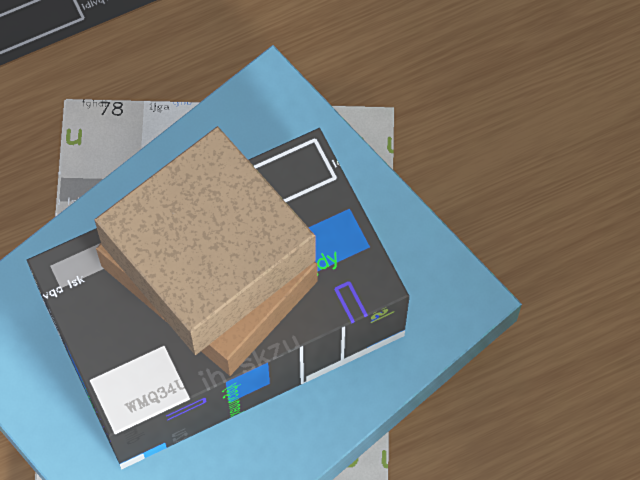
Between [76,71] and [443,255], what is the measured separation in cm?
21.1

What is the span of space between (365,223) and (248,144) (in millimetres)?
99

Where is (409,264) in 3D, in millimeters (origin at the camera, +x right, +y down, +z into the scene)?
(40, 11, 904)

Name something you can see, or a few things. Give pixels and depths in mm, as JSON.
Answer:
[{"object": "box", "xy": [206, 239], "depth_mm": 787}]

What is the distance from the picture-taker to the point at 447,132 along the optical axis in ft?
3.188

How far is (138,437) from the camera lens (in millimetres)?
839

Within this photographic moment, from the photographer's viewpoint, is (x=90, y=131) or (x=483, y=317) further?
(x=90, y=131)

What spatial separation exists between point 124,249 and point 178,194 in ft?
0.102

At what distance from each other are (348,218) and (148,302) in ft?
0.304

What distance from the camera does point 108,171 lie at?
0.948 metres

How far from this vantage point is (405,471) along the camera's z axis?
3.000 feet

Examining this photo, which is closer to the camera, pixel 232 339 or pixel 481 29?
pixel 232 339

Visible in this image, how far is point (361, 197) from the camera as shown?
0.915m

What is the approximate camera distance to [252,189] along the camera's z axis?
794 mm

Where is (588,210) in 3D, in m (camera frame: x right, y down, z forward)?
(0.128, -0.014, 0.958)

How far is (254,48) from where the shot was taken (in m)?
0.987

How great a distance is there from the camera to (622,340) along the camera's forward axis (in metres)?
0.936

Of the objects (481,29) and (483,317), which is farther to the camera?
(481,29)
